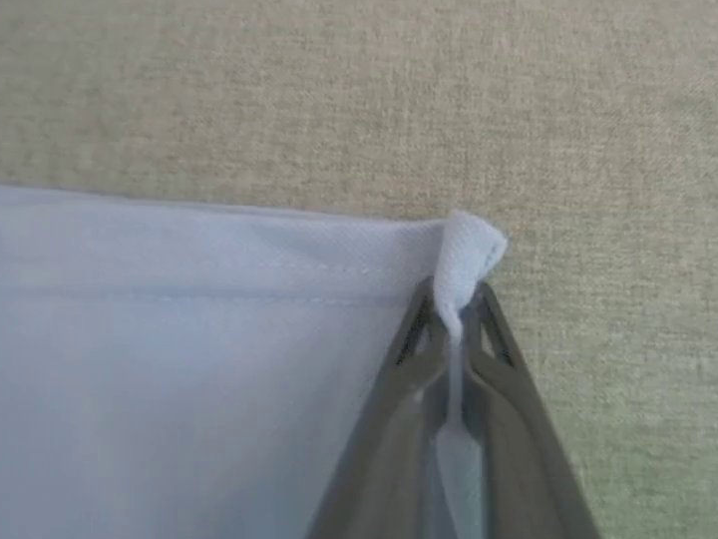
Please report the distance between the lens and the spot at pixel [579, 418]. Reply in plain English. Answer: Close to 10.2 centimeters.
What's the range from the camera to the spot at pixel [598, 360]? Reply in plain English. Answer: I'd say 10.2 centimeters.
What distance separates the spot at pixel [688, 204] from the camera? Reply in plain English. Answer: Depth: 9.9 centimeters.
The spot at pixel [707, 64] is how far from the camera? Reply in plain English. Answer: 10.6 centimeters or so.
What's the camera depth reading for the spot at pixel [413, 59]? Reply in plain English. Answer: Maybe 11.3 centimeters.
